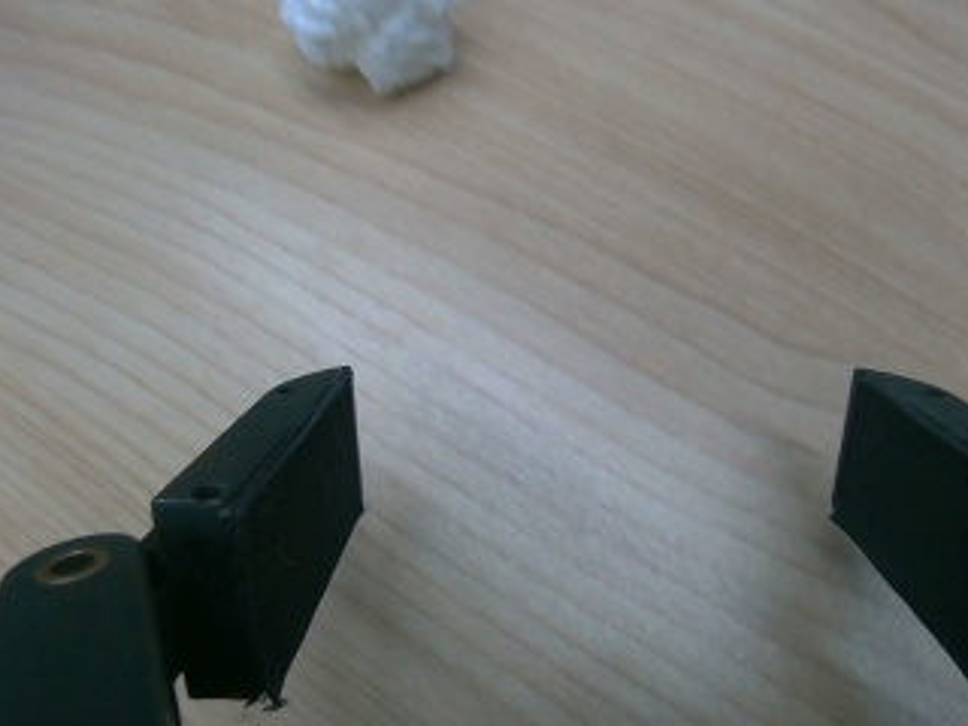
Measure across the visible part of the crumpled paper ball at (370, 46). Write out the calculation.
Real size ≈ 3.3 cm
Edges: (297, 46), (455, 46)
Size in the image = 455 − 297 = 158 px
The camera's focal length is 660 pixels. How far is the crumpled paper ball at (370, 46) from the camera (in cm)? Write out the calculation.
Distance from the camera = focal length × real size ÷ size in the image = 660 × 3.3 ÷ 158 = 13.8 cm
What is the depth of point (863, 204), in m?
0.137
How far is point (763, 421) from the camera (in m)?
0.119
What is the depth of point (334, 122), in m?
0.148
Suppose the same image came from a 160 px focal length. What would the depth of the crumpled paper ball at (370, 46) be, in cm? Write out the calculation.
Distance from the camera = focal length × real size ÷ size in the image = 160 × 3.3 ÷ 158 = 3.3 cm
